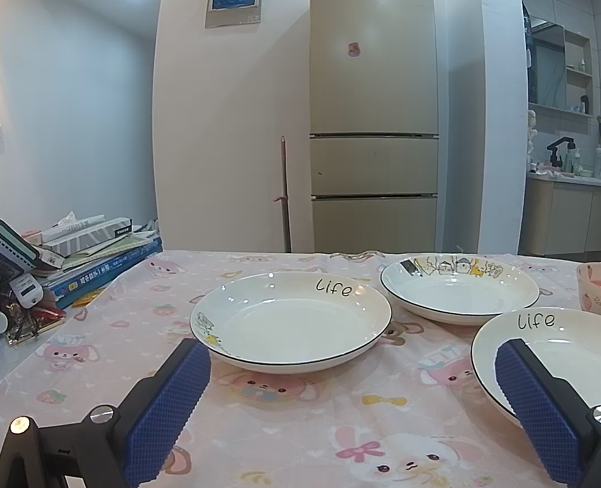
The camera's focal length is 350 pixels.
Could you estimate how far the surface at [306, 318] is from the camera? Approximately 38 centimeters
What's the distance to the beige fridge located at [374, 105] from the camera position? Approximately 126 centimeters
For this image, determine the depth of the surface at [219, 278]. Approximately 52 centimeters
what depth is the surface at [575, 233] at Approximately 142 centimeters
